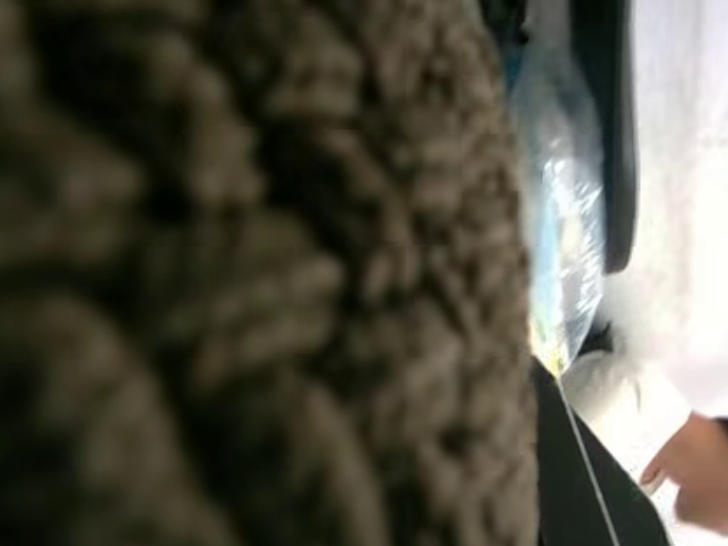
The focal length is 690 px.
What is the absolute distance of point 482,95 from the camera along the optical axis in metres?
0.073

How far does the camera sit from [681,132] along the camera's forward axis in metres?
0.836

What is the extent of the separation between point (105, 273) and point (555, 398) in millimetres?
51

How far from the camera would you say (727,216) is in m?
0.918

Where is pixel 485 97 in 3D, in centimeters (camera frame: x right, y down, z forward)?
(1.3, -1.8, 7.4)

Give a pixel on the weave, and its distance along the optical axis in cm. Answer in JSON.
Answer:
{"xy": [195, 296], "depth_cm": 5.0}

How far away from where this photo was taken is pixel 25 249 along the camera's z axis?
47 mm

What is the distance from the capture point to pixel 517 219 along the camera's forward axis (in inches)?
2.85

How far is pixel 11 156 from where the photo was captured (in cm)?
4.6

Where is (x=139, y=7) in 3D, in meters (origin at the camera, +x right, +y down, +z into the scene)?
(-0.016, -0.019, 0.051)

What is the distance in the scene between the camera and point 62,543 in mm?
47

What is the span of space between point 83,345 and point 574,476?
0.049 meters

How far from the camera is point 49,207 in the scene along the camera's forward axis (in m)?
0.047

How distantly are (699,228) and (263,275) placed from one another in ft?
3.321
